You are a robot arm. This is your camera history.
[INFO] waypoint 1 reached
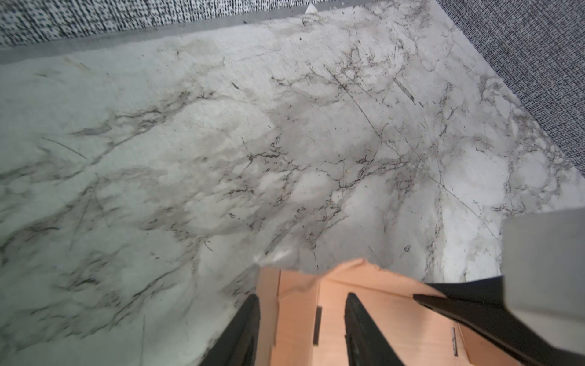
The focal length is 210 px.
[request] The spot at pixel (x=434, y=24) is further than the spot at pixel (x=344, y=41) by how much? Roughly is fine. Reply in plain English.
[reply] It's 11 cm farther away.
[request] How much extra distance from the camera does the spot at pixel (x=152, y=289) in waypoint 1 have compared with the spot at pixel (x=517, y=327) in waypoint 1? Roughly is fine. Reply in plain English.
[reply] Approximately 3 cm.
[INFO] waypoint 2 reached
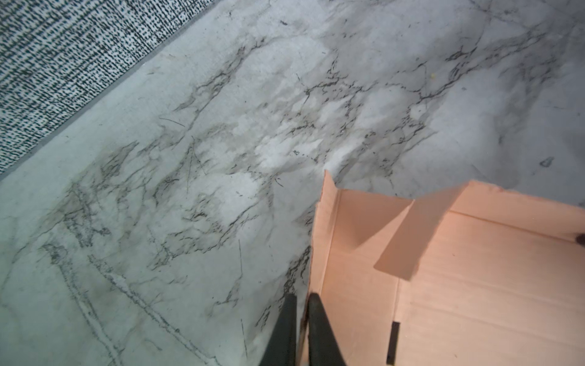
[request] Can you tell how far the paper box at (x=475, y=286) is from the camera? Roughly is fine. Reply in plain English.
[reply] It's 12 cm away.
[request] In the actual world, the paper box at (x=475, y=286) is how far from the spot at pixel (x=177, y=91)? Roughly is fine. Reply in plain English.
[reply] Straight line: 26 cm.
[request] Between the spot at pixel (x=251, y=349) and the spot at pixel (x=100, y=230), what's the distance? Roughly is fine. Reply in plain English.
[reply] My estimate is 15 cm.
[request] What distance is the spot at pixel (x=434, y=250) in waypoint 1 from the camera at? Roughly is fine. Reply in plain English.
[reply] It's 20 cm away.
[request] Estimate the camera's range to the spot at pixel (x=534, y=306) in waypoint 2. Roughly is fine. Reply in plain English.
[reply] Close to 11 cm.
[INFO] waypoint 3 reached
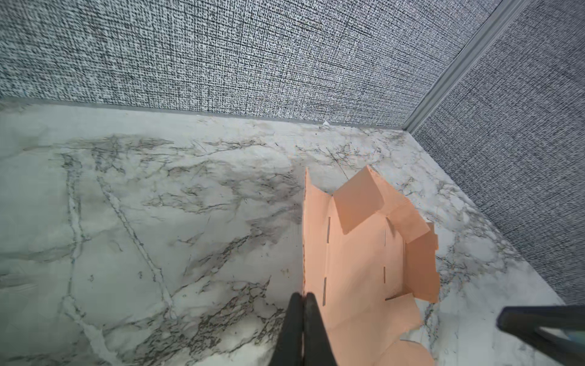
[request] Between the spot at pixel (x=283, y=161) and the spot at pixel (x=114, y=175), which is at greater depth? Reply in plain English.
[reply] The spot at pixel (x=283, y=161) is the farther one.
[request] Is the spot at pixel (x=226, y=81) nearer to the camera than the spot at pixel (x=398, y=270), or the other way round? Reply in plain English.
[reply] The nearer one is the spot at pixel (x=398, y=270).
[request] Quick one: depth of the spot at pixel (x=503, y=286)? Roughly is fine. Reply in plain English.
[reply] About 36 cm.
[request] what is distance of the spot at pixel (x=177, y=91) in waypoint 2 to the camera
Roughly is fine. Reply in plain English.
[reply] 19 cm.
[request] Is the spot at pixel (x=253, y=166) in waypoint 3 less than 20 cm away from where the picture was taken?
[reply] No.
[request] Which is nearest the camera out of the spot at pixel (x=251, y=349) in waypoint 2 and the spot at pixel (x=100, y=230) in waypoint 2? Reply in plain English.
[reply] The closer one is the spot at pixel (x=251, y=349) in waypoint 2.
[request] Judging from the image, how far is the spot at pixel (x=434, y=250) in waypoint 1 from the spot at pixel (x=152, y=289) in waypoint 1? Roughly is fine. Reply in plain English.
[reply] Roughly 24 cm in a straight line.
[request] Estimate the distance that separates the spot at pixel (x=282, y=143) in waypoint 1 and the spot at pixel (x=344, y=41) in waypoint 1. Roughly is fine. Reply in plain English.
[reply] Around 19 cm.
